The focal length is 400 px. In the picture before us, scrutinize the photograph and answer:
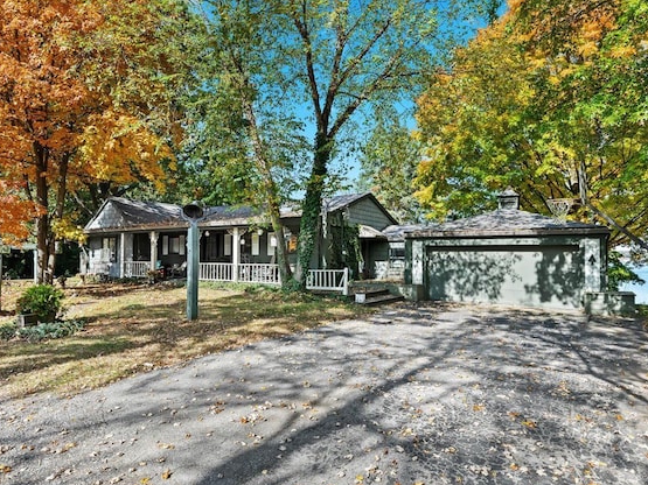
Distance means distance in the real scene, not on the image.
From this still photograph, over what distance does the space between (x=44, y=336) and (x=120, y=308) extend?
11.5 ft

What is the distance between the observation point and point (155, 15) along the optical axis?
12155mm

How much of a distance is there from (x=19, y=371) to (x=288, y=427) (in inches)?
176

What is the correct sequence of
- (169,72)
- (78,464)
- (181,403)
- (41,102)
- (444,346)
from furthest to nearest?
(169,72)
(41,102)
(444,346)
(181,403)
(78,464)

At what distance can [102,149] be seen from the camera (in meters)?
12.1

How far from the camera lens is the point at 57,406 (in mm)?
4483

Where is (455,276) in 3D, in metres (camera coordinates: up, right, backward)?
(-1.19, 4.57, -13.96)

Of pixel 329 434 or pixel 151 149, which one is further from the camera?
pixel 151 149

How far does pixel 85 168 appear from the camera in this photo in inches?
550

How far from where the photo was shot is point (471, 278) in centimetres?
1371

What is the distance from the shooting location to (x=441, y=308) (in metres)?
12.4

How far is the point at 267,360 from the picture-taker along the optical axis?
634 cm

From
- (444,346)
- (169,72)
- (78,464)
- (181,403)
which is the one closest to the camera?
(78,464)

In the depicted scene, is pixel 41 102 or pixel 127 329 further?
pixel 41 102

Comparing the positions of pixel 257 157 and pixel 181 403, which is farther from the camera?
pixel 257 157

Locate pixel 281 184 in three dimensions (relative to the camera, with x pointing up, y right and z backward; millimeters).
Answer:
(1870, -1362, -12925)

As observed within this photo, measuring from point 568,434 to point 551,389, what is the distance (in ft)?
4.32

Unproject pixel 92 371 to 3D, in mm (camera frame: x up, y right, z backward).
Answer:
(-1842, -3304, -5682)

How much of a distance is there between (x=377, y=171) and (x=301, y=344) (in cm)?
2501

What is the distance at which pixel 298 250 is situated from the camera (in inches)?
552

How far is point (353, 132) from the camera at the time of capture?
14157 millimetres

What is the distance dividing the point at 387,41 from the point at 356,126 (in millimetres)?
2825

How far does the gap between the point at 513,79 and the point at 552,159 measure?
9.87 feet
